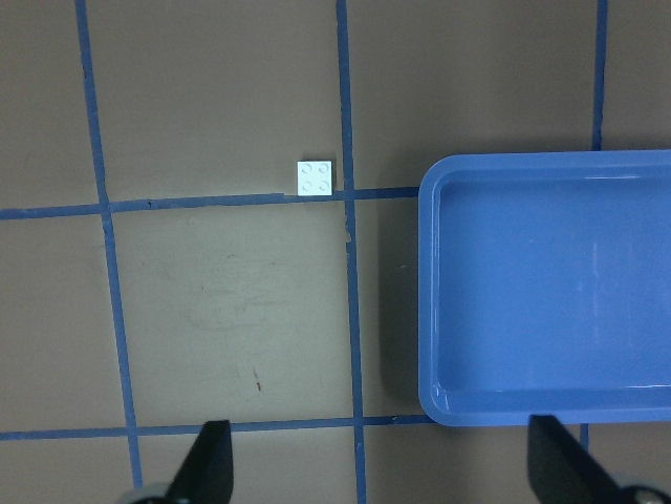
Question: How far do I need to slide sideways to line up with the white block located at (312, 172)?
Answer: 39 mm to the left.

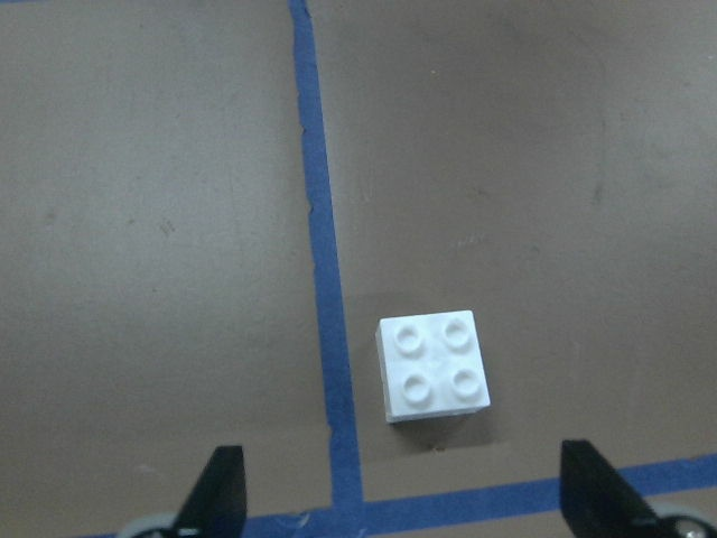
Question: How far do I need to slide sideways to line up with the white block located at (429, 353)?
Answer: 11 mm to the right.

